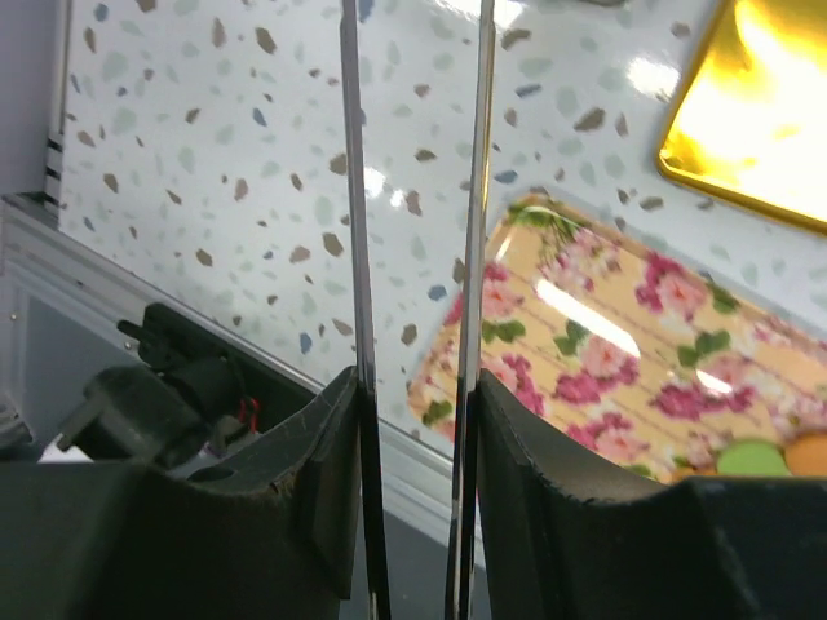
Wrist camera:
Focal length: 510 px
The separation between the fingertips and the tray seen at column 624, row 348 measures 26 centimeters.
